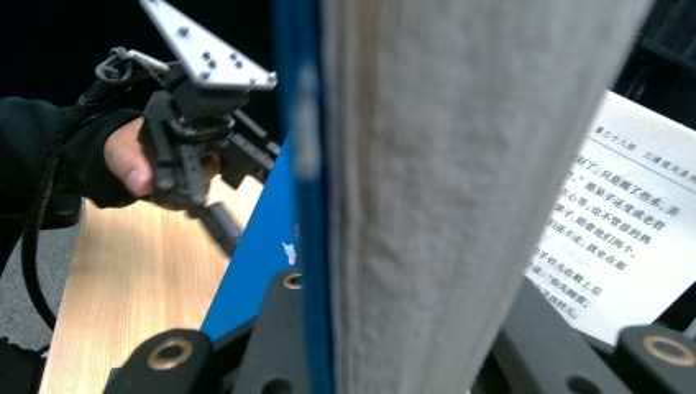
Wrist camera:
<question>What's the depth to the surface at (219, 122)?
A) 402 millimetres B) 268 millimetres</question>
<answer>B</answer>
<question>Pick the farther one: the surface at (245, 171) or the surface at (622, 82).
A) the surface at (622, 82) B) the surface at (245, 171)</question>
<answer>A</answer>
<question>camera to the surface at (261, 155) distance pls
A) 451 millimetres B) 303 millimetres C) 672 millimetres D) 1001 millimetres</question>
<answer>B</answer>
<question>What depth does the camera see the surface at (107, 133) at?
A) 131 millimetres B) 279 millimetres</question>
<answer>B</answer>
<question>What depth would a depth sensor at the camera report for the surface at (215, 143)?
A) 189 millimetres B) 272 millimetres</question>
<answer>B</answer>
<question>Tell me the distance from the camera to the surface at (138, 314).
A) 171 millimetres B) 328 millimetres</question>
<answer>B</answer>
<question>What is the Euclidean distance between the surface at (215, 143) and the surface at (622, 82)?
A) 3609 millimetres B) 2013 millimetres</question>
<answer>B</answer>
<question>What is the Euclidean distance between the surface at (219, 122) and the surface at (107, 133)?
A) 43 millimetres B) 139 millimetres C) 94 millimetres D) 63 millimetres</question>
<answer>C</answer>
